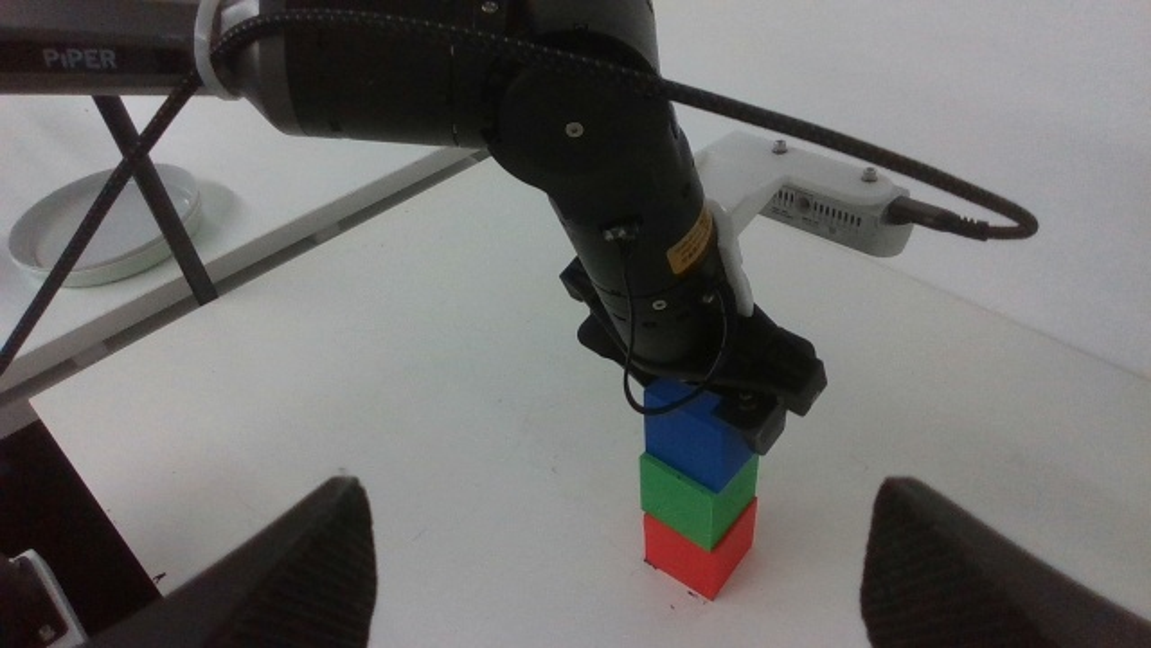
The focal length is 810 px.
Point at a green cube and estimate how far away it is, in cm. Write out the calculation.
Location: (702, 512)
Endpoints: (640, 501), (748, 503)
Size in pixels = √((748 - 640)² + (503 - 501)²) = 108 px
True size ≈ 6.2 cm
Distance from the camera = focal length × true size / size in pixels = 810 × 6.2 / 108 = 46.5 cm
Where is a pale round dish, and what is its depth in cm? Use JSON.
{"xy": [126, 251], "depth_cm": 77.5}
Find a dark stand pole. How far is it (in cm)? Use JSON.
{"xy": [157, 191], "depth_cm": 66.5}
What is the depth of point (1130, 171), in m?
0.545
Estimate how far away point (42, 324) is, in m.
0.717
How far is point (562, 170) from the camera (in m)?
0.258
